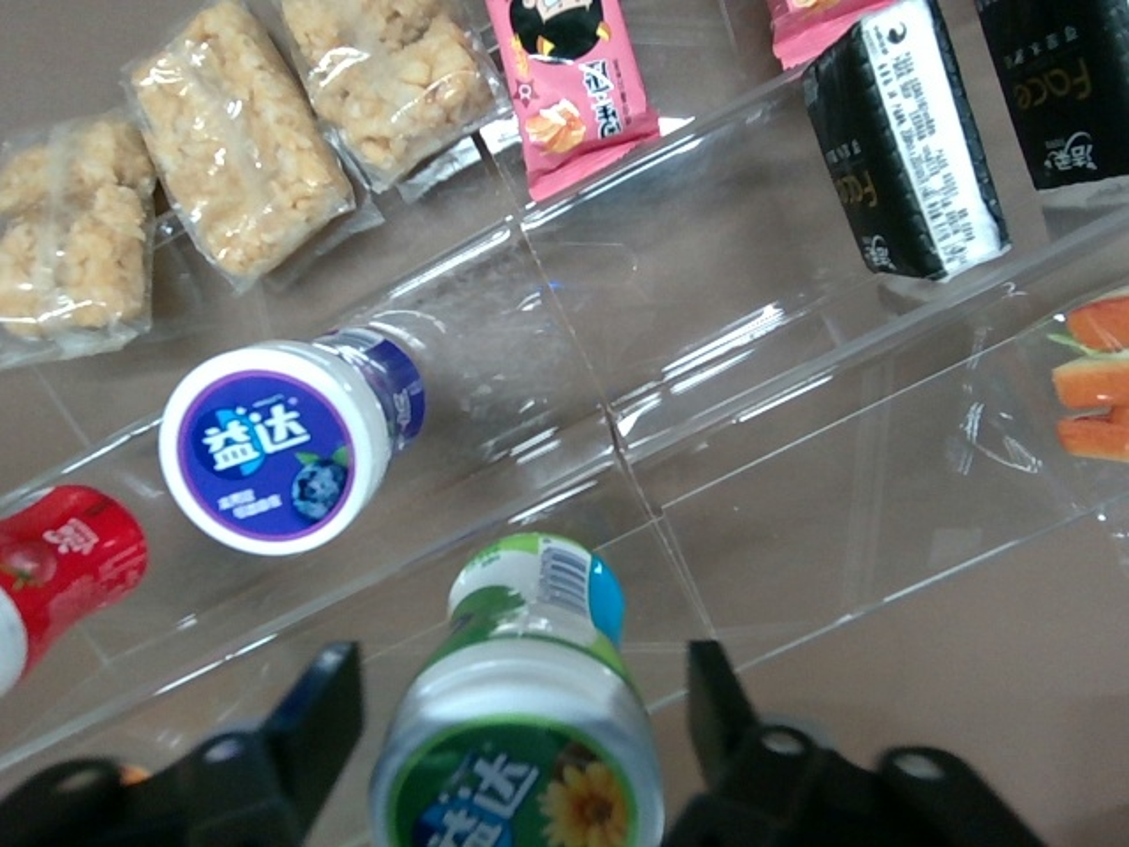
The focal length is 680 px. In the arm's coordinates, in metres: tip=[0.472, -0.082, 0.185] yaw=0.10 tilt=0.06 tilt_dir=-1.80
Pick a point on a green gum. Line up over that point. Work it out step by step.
Green gum: pixel (517, 742)
Spot straight below the gripper: (529, 658)
Offset right in the picture ~ 0.001 m
Offset up in the picture ~ 0.005 m (as if seen from straight overhead; perspective puts the point's pixel below the landing spot)
Picture right, in the arm's axes = (cos(yaw), sin(yaw)) = (cos(0.10), sin(0.10)) = (0.995, 0.100)
Picture up, in the arm's axes = (-sin(yaw), cos(yaw)) = (-0.100, 0.995)
Move = offset right * picture right + offset up * picture up = 0.001 * (0.995, 0.100) + 0.005 * (-0.100, 0.995) = (0.000, 0.005) m
Target = tip + move = (0.472, -0.082) + (0.000, 0.005) = (0.472, -0.077) m
Length of the move = sqrt(0.000**2 + 0.005**2) = 0.005 m
Lined up before the move (within 0.02 m)? 0.005 < 0.02, so yes
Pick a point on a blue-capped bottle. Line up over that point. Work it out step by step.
Blue-capped bottle: pixel (284, 445)
Spot straight below the gripper: (529, 658)
Offset right in the picture ~ -0.062 m
Offset up in the picture ~ 0.045 m
Picture right, in the arm's axes = (cos(yaw), sin(yaw)) = (cos(0.10), sin(0.10)) = (0.995, 0.100)
Picture up, in the arm's axes = (-sin(yaw), cos(yaw)) = (-0.100, 0.995)
Move = offset right * picture right + offset up * picture up = -0.062 * (0.995, 0.100) + 0.045 * (-0.100, 0.995) = (-0.066, 0.039) m
Target = tip + move = (0.472, -0.082) + (-0.066, 0.039) = (0.406, -0.043) m
Length of the move = sqrt((-0.066)**2 + 0.039**2) = 0.077 m
Lined up before the move (within 0.02 m)? 0.077 >= 0.02, so no
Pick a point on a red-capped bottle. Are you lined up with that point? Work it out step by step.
Red-capped bottle: pixel (62, 556)
Spot straight below the gripper: (529, 658)
Offset right in the picture ~ -0.161 m
Offset up in the picture ~ 0.001 m
Picture right, in the arm's axes = (cos(yaw), sin(yaw)) = (cos(0.10), sin(0.10)) = (0.995, 0.100)
Picture up, in the arm's axes = (-sin(yaw), cos(yaw)) = (-0.100, 0.995)
Move = offset right * picture right + offset up * picture up = -0.161 * (0.995, 0.100) + 0.001 * (-0.100, 0.995) = (-0.160, -0.015) m
Target = tip + move = (0.472, -0.082) + (-0.160, -0.015) = (0.312, -0.097) m
Length of the move = sqrt((-0.160)**2 + (-0.015)**2) = 0.161 m
Lined up (within 0.02 m)? 0.161 >= 0.02, so no
